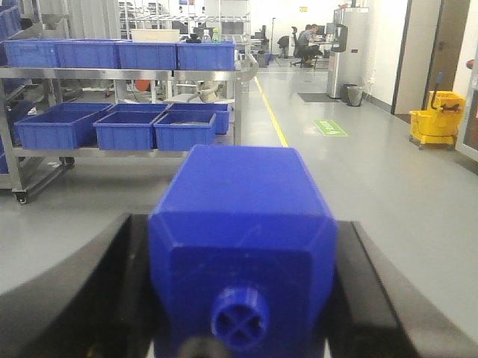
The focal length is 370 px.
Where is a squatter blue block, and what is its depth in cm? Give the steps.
Position in the image: (243, 227)
Edge pixels: (150, 252), (334, 252)
Size in the image = 334 - 150 = 184 px
Real size ~ 4.1 cm
Distance = focal length * real size / size in the image = 370 * 4.1 / 184 = 8.2 cm
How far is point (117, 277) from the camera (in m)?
0.09
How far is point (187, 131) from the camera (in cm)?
216.9
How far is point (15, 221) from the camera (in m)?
2.16
